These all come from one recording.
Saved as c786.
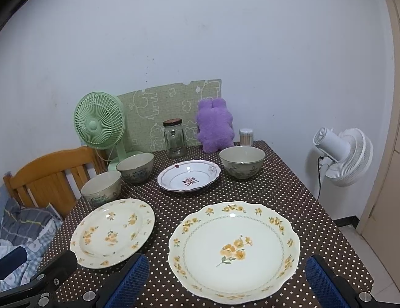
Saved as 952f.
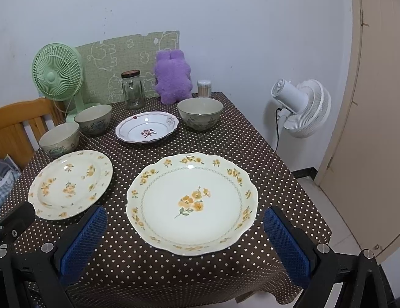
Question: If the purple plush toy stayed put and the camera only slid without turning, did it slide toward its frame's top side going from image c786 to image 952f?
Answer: no

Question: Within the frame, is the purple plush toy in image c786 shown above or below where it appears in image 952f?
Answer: below

